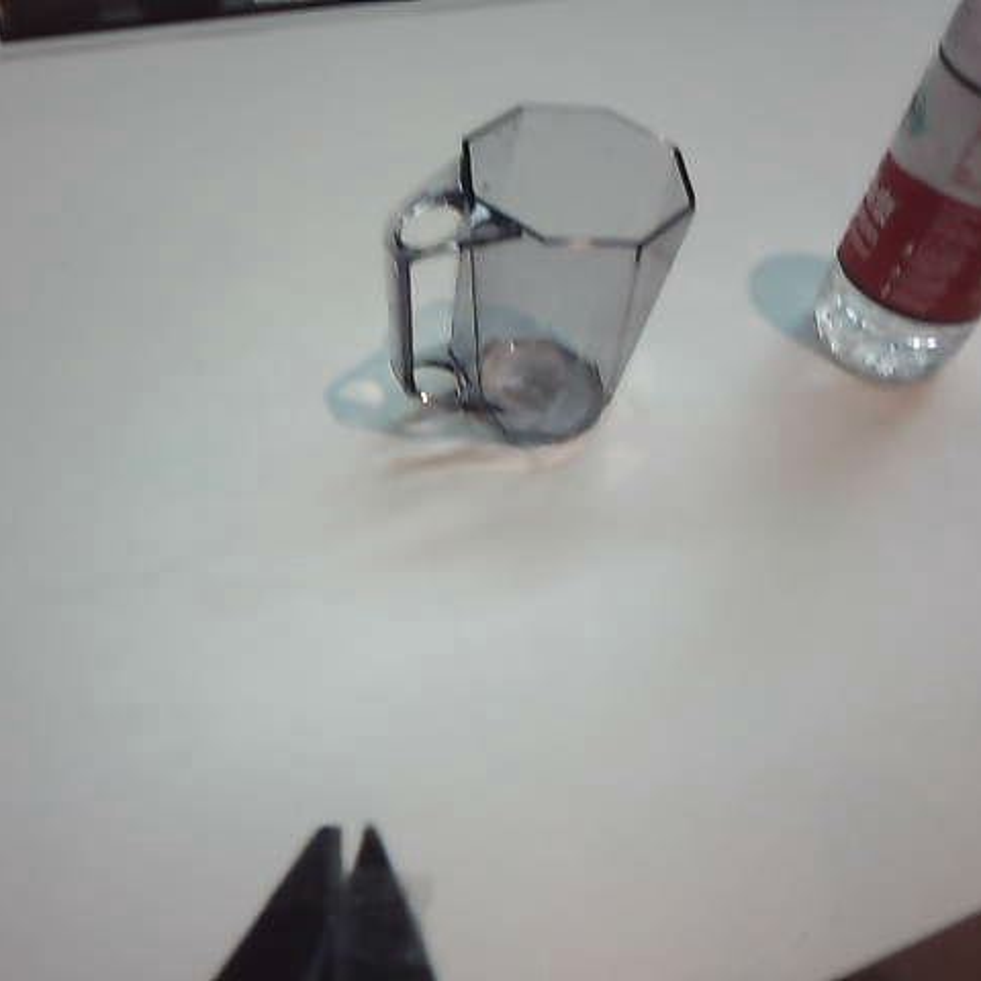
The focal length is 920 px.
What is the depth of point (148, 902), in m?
0.26
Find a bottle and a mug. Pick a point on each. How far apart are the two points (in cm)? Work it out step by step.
Bottle: pixel (955, 193), depth ≈ 34.5 cm
Mug: pixel (554, 268), depth ≈ 30.4 cm
Gap across the image ≈ 15.8 cm
Depth gap = 34.5 - 30.4 = 4.1 cm
Distance = √(gap across the image² + depth gap²) = √(15.8² + 4.1²) = 16.3 cm
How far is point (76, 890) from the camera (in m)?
0.26
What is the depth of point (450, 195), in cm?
30.9
